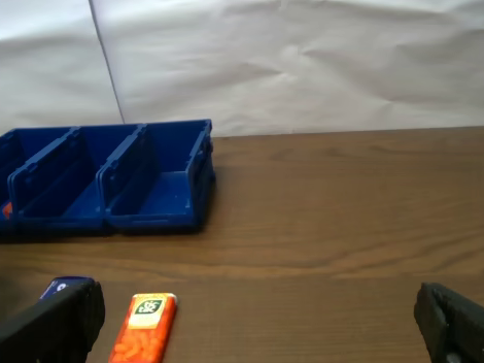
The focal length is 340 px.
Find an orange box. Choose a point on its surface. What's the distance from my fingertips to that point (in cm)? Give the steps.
Where the fingertips would meet: pixel (263, 284), depth ≈ 9.9 cm
Orange box: pixel (142, 338), depth ≈ 25.5 cm
Ahead = object depth - fingertip depth = 25.5 - 9.9 = 15.6 cm
Right of the fingertips ≈ -9.2 cm
Down from the fingertips ≈ 9.0 cm
Distance = √(ahead² + right² + down²) = √(15.6² + (-9.2)² + 9.0²) = 20.2 cm
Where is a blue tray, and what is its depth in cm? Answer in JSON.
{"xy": [112, 176], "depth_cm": 37.0}
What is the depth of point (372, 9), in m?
0.497
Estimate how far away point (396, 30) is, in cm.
51.1
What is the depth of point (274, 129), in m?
0.599
